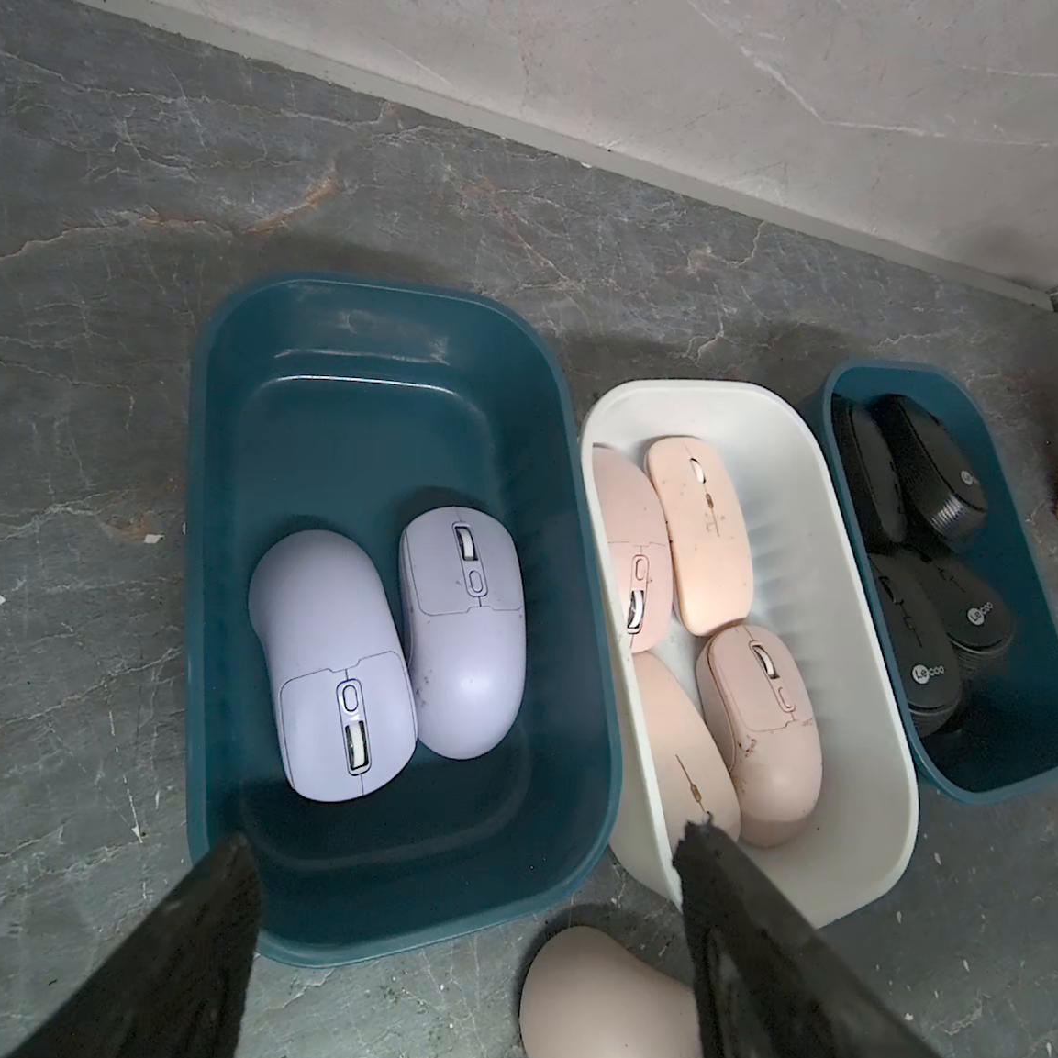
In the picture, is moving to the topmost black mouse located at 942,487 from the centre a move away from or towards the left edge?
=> away from
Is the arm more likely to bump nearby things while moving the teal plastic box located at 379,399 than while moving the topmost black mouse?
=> yes
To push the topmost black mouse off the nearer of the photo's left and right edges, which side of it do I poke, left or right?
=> left
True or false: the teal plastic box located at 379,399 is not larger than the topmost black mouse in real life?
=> false
